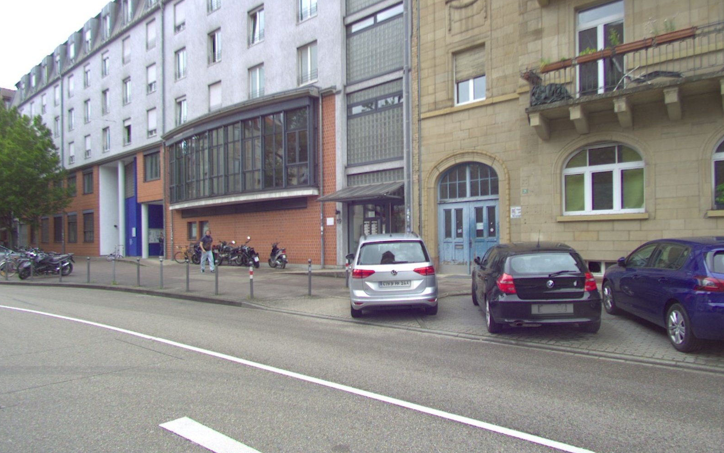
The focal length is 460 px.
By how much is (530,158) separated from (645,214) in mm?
3293

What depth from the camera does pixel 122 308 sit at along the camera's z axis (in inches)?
441

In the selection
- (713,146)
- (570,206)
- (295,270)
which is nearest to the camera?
(713,146)

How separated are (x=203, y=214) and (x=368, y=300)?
62.4 ft

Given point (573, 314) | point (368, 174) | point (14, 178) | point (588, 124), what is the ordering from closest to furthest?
point (573, 314) < point (588, 124) < point (368, 174) < point (14, 178)

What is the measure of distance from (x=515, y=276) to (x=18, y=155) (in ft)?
118

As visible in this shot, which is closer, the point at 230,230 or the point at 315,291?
the point at 315,291

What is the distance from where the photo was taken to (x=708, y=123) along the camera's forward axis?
35.0ft

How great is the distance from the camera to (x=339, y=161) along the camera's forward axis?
1863 centimetres

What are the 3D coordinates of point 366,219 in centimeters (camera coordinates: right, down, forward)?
(17, -24, 1802)

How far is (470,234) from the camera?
49.8ft

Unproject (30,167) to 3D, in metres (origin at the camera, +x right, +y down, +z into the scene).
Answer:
(-23.21, -4.02, 31.81)

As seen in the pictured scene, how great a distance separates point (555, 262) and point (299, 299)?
20.2 feet

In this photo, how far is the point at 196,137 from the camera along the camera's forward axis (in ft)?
78.9

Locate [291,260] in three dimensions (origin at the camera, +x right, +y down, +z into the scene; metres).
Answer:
(-3.19, 1.50, 20.45)

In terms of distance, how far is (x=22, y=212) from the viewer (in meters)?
31.9

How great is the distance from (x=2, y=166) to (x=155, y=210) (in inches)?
405

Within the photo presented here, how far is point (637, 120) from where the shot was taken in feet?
37.9

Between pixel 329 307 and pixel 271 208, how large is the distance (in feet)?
38.7

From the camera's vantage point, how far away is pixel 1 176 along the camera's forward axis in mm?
31464

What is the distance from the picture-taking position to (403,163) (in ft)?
55.3

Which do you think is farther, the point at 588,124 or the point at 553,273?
the point at 588,124

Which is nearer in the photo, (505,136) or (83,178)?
(505,136)
